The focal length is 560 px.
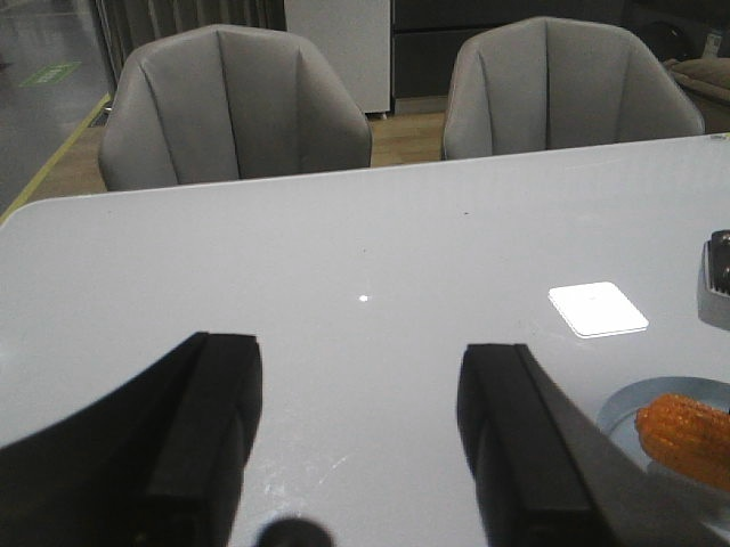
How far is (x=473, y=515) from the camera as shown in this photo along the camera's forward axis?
1.253 feet

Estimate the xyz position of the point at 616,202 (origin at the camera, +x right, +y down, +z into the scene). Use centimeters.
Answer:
(34.3, -6.3, 77.2)

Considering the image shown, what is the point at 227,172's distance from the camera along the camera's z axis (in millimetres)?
1129

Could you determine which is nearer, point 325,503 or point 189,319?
point 325,503

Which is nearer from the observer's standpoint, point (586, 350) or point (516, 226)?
point (586, 350)

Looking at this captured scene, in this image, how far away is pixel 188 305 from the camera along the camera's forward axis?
601 mm

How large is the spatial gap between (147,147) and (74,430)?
40.39 inches

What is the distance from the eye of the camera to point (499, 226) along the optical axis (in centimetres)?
72.4

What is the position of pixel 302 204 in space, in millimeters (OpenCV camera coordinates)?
(-90, -62, 797)

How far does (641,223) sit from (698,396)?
311 mm

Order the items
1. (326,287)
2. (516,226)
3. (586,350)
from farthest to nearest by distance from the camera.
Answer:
(516,226) → (326,287) → (586,350)

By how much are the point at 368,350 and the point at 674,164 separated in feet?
2.060

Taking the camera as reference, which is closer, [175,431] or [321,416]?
[175,431]

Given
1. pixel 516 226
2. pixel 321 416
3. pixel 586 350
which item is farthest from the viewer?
pixel 516 226

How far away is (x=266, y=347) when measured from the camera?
0.539m

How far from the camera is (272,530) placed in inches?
13.48

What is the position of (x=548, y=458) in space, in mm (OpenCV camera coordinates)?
(26, 30, 81)

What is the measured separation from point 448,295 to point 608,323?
15.8 centimetres

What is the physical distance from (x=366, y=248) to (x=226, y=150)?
0.550 metres

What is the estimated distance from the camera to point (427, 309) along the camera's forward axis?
58.0cm

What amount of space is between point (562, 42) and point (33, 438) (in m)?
1.172

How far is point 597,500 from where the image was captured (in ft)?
0.236

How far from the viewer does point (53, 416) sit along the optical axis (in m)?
0.473
